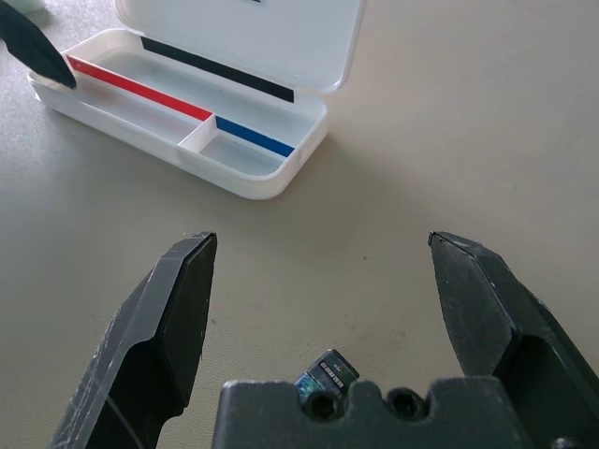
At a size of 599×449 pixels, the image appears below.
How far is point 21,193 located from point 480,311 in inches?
9.33

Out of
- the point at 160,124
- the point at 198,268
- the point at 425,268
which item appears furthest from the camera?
the point at 160,124

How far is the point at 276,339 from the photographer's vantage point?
0.532ft

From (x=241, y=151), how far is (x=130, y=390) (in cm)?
17.8

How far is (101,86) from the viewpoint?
0.868 ft

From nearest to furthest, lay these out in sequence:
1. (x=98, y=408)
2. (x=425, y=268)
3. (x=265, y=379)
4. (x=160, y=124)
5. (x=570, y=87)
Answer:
(x=98, y=408)
(x=265, y=379)
(x=425, y=268)
(x=160, y=124)
(x=570, y=87)

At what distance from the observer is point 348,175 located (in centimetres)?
22.4

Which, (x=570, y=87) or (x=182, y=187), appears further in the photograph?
(x=570, y=87)

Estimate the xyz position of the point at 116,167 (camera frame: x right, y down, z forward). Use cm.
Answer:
(-10.7, -3.4, 22.2)

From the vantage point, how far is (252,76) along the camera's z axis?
0.863 feet

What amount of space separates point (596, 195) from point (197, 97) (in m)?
0.27

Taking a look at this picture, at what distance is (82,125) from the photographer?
9.56 inches

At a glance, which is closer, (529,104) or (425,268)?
(425,268)

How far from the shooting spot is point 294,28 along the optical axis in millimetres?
230

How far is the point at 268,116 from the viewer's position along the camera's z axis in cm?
25.6

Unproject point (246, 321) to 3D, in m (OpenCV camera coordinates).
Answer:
(-0.022, 0.044, 0.167)

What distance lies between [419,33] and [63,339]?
0.36 meters

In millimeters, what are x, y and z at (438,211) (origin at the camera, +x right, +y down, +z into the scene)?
(82, -7, 209)

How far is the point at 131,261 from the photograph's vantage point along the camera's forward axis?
0.18 m

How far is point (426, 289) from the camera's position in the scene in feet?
0.59

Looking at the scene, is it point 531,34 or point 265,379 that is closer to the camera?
point 265,379

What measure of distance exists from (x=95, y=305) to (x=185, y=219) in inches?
2.37

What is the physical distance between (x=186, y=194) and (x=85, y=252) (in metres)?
0.06
